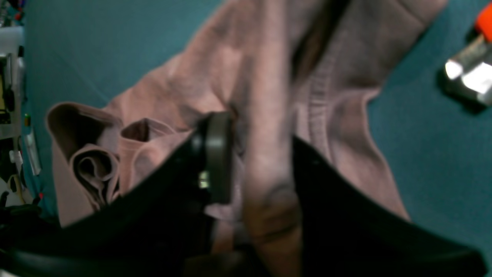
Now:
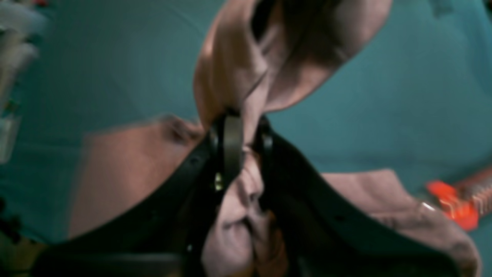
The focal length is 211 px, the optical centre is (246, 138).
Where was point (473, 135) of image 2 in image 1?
out of view
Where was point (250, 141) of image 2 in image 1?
moved
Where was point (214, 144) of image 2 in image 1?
on the gripper
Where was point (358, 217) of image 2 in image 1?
on the gripper
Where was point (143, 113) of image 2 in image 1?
[93, 85]
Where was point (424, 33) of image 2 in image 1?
out of view
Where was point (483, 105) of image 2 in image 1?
out of view
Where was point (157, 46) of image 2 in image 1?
out of view
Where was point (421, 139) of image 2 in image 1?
out of view
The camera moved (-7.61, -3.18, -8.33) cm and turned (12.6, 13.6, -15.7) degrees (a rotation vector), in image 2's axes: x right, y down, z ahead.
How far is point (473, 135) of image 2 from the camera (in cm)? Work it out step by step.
Match in image 1: out of view, so can't triangulate
Estimated depth ≈ 17.4 cm
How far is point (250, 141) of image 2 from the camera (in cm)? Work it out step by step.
Match in image 1: it moved, so can't triangulate
Estimated depth ≈ 9.8 cm
